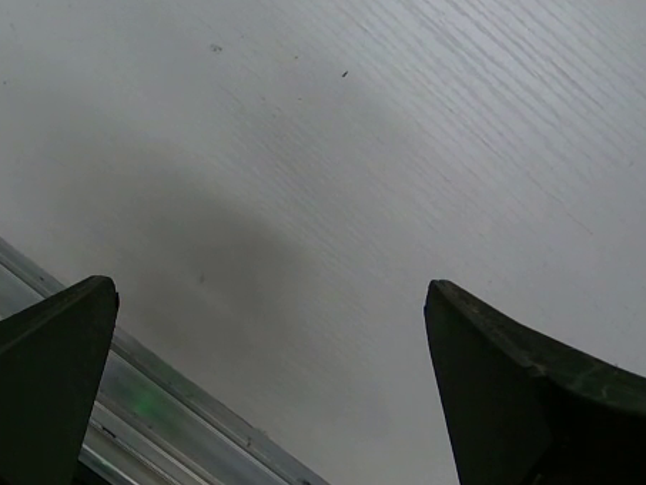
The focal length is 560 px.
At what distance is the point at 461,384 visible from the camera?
121 mm

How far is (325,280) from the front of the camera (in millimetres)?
263

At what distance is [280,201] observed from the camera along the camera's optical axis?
254mm

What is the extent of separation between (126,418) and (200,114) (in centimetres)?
16.1

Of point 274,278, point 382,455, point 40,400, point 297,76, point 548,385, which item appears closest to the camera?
point 548,385

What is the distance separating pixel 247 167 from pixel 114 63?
0.241 feet

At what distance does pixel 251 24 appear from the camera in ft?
0.770

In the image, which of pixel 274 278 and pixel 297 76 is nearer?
pixel 297 76

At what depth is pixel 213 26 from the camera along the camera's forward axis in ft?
0.769

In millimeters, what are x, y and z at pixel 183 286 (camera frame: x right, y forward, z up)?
(-66, 263, -21)

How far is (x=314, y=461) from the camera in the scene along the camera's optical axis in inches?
11.31

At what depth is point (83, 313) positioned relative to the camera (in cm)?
12.6

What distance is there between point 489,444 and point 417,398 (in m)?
0.181

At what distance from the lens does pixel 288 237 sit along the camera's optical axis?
258 mm

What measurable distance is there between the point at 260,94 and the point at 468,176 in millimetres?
99

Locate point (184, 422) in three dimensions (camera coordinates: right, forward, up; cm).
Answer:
(-7.1, 28.6, -9.3)

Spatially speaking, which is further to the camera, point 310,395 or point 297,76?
point 310,395

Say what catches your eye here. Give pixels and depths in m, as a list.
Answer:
- aluminium rail (198, 430): 0.287 m
